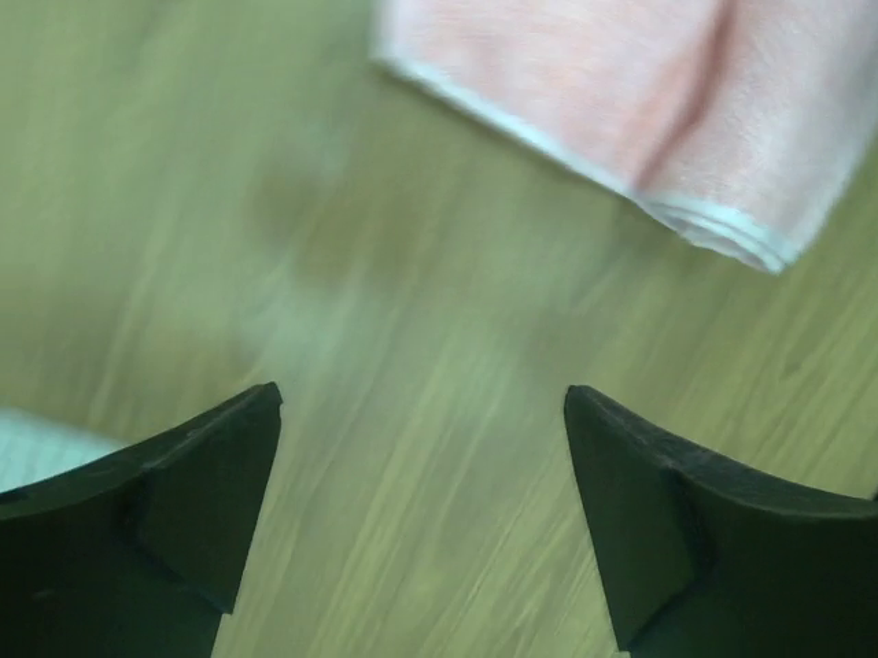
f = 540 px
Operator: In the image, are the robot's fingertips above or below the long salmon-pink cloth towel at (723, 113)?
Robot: The robot's fingertips appear below the long salmon-pink cloth towel at (723, 113) in the image.
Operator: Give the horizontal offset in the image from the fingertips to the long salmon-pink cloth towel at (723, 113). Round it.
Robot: My estimate is 13 centimeters to the right.
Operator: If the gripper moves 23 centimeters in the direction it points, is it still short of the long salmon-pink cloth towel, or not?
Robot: No.
